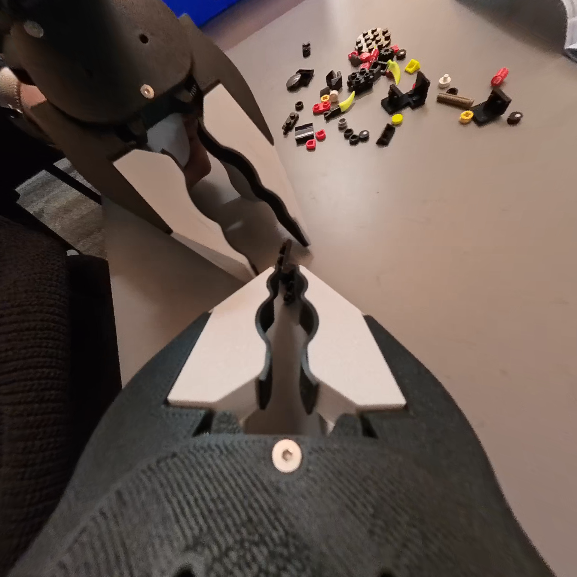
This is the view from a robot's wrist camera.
Depth of the grey table seen at x=437, y=249 from the viewer (metres)? Reply in plain English. -> Maybe 0.153 m.
Give the depth of point x=295, y=499 relative to the camera. In metres, please. Reply in plain English. -> The depth is 0.044 m.
Estimate depth: point x=483, y=275. In metres, please. Reply in plain English. -> About 0.142 m from the camera.
How distant is point x=296, y=74 from the grey table seen at x=437, y=249 (metres)? Reply in plain English. -> Best guess: 0.216 m.
What's the camera-distance offset of point x=296, y=74 beyond point x=570, y=551 (metres)? Reply in plain English. -> That's about 0.133 m.
